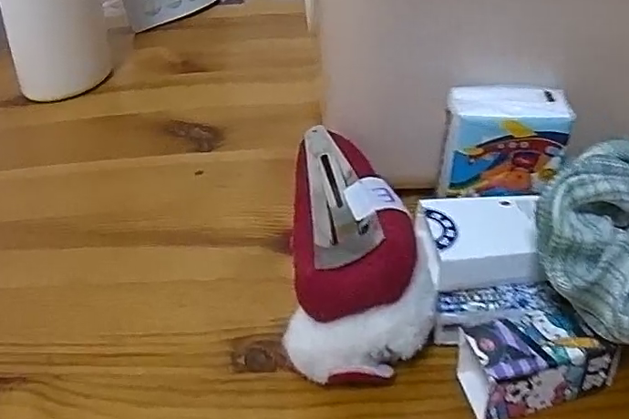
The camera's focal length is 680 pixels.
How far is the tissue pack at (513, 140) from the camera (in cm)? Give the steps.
Real size ≈ 5.0 cm
Opposite edges: (443, 140), (570, 140)
Size in pixels = 570 - 443 = 127 px
Depth = focal length · real size / size in pixels = 680 · 5.0 / 127 = 26.8 cm
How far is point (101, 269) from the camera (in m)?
0.272
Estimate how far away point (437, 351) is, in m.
0.247
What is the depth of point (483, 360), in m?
0.214
